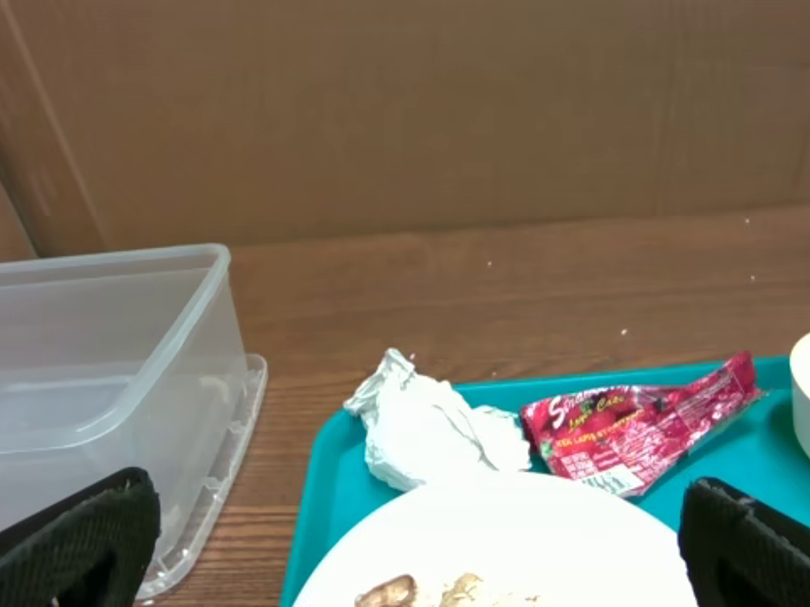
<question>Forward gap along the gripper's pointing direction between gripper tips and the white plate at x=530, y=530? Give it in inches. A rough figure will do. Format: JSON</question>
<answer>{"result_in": 4}</answer>
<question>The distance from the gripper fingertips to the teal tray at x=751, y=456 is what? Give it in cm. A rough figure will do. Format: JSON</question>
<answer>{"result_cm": 28}</answer>
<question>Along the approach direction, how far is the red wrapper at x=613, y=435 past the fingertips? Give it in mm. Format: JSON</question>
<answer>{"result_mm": 170}</answer>
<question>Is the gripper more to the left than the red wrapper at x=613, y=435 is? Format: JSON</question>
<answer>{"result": true}</answer>
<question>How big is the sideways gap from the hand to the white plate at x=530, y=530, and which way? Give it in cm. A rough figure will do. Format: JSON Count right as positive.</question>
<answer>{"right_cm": 5}</answer>
